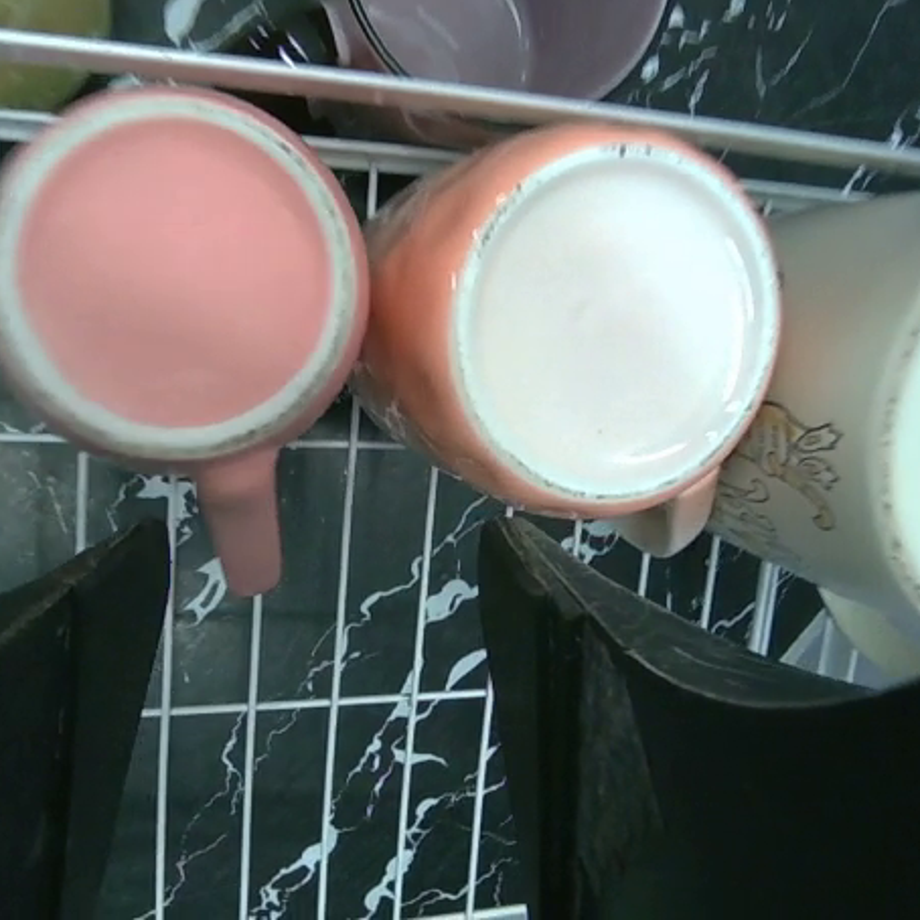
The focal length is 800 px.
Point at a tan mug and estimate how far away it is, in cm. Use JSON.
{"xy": [868, 483], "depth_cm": 15.7}
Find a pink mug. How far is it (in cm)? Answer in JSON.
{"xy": [171, 260], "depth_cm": 12.5}
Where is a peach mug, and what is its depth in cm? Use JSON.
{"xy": [576, 323], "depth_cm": 15.5}
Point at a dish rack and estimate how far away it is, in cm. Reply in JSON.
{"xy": [746, 144], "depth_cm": 19.0}
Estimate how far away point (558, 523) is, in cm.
30.9
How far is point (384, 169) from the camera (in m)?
0.233
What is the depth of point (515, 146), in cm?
15.7
